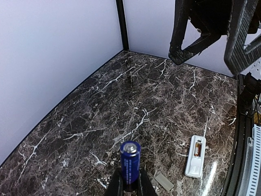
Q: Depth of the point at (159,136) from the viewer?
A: 43.0 centimeters
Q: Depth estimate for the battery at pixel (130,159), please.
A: 6.6 centimeters
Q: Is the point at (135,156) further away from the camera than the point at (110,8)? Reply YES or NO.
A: NO
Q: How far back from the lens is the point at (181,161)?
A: 36.0 centimeters
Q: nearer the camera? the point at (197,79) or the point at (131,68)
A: the point at (197,79)
